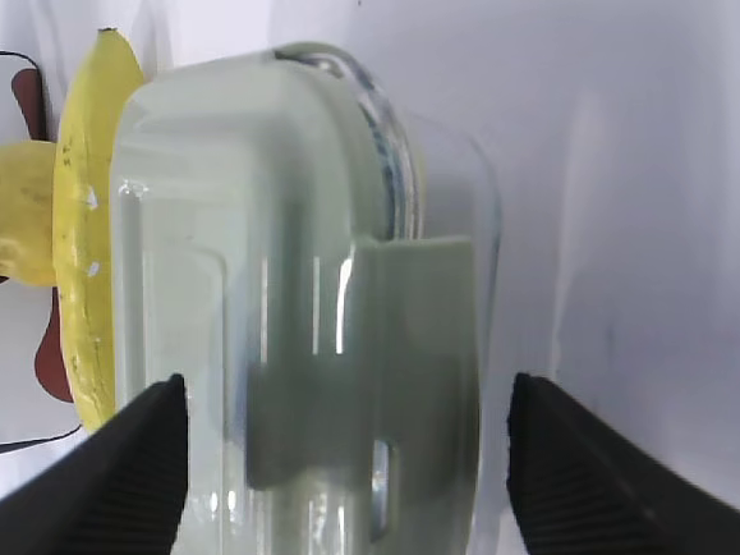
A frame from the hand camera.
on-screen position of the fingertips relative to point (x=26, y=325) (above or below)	Below
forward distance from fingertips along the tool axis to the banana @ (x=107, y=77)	16 cm
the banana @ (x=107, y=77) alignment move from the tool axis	Left by 9 cm / up by 4 cm
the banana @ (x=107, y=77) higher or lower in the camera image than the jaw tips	Higher
